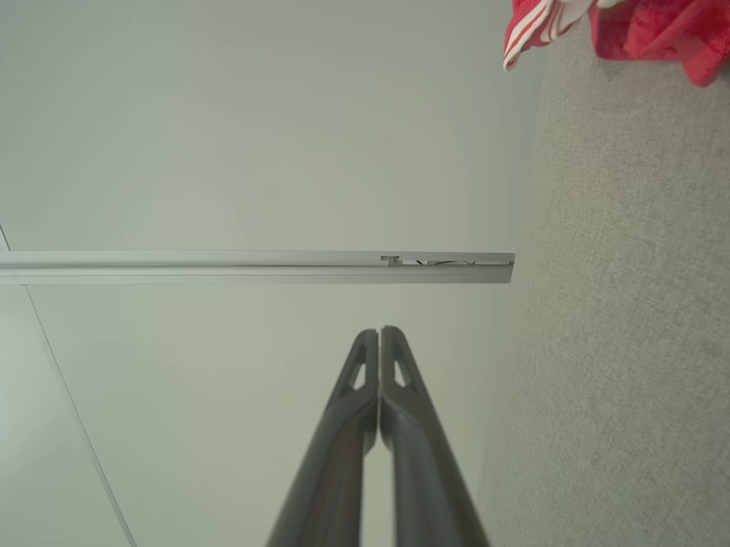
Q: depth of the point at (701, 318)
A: Roughly 15.2 cm
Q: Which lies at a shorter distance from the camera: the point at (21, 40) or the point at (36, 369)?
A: The point at (21, 40)
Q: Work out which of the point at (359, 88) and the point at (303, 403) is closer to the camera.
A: The point at (359, 88)
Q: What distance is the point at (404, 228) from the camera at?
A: Roughly 73.1 cm
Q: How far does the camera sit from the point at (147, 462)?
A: Roughly 96.0 cm
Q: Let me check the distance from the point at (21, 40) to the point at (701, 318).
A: Roughly 96.3 cm
